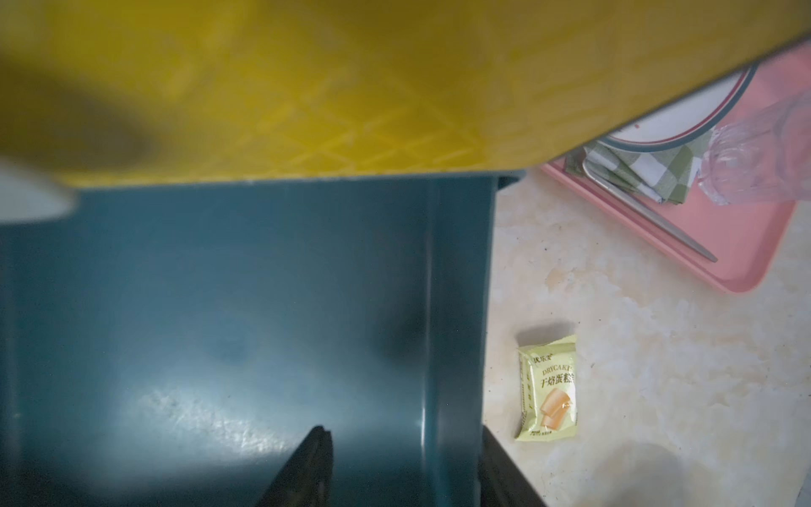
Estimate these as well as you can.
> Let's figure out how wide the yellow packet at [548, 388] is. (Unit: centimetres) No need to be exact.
Looks like 4cm.
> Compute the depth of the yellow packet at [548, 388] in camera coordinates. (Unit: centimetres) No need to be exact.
23cm from the camera.
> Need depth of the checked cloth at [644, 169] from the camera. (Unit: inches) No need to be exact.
About 9in.
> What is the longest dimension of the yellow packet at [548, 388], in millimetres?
Approximately 77mm.
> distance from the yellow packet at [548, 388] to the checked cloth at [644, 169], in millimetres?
That's roughly 176mm.
